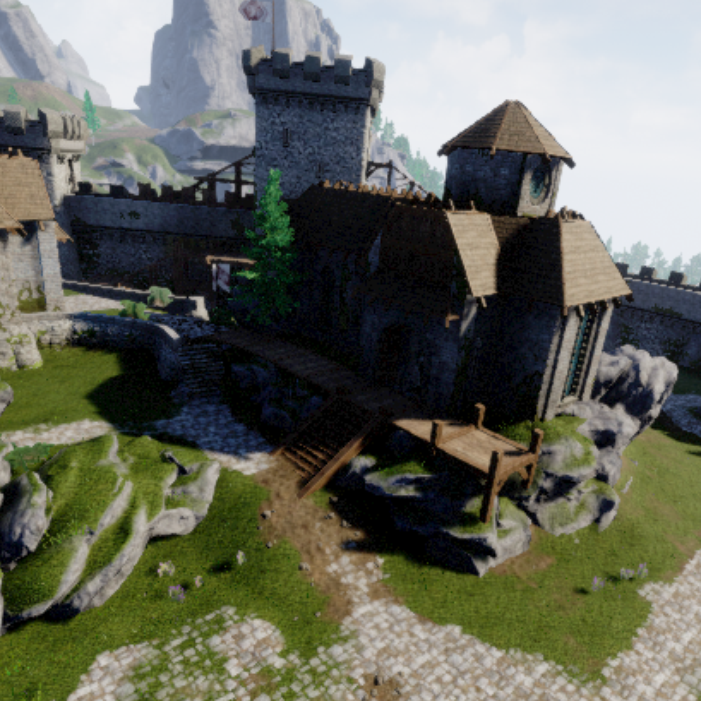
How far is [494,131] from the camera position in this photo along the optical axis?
25.9 m

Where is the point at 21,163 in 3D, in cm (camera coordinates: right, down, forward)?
(-1910, -1073, 3395)

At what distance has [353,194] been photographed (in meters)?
34.1

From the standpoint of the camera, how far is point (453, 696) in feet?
51.5

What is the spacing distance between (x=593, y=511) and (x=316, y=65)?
135ft

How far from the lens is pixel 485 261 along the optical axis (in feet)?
80.8

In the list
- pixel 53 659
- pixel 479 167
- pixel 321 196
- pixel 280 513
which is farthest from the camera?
pixel 321 196

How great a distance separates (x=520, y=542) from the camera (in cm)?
2191

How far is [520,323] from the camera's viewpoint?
25.2 metres

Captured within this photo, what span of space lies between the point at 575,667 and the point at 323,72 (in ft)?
154

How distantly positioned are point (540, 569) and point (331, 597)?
8681 mm

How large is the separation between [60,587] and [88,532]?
1833 millimetres

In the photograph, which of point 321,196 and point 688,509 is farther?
point 321,196

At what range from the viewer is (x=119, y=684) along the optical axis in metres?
15.6

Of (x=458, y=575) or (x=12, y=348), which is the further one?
(x=12, y=348)

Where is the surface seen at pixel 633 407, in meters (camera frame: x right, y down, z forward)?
(15.43, 3.13, 29.00)

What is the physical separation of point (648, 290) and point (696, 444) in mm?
23894

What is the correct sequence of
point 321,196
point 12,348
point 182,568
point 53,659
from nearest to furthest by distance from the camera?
point 53,659
point 182,568
point 12,348
point 321,196

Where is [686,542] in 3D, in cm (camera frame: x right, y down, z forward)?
(1541, 882, 2379)

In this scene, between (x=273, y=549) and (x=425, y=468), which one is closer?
(x=273, y=549)

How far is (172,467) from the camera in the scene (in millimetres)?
22594

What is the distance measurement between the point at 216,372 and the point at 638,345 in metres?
44.3

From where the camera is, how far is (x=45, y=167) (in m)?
51.3
